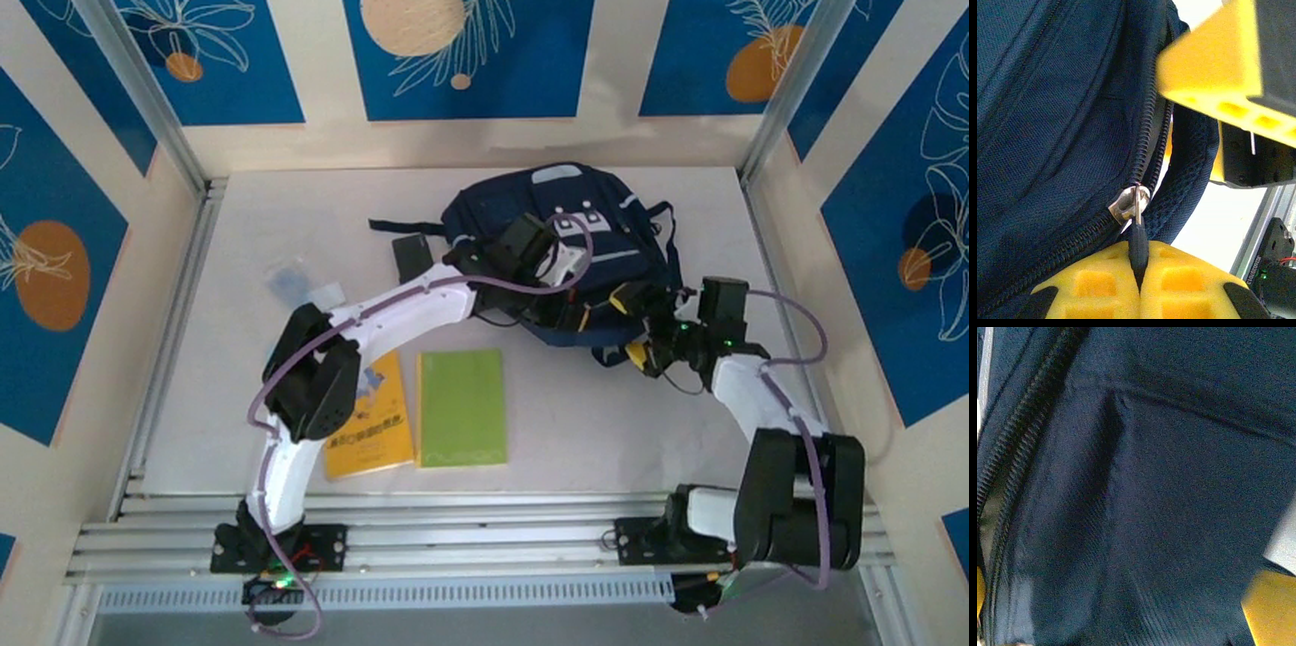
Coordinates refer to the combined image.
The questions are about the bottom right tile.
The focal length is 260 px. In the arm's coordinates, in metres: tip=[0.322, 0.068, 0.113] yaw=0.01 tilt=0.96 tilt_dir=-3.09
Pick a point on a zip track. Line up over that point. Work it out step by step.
Zip track: at (1013, 485)
Going straight down, the gripper lands at: (1112, 580)
Gap right in the picture ≈ -0.027 m
Gap up in the picture ≈ 0.033 m
Picture right, in the arm's axes = (cos(yaw), sin(yaw)) = (cos(0.01), sin(0.01)) = (1.000, 0.010)
Picture up, in the arm's axes = (-sin(yaw), cos(yaw)) = (-0.010, 1.000)
Move = gap right × picture right + gap up × picture up = -0.027 × (1.000, 0.010) + 0.033 × (-0.010, 1.000) = (-0.027, 0.033) m
Goal = tip + move = (0.322, 0.068) + (-0.027, 0.033) = (0.295, 0.101) m
Distance to move = √((-0.027)² + 0.033²) = 0.043 m
Lined up already (within 0.02 m)? 0.043 ≥ 0.02, so no
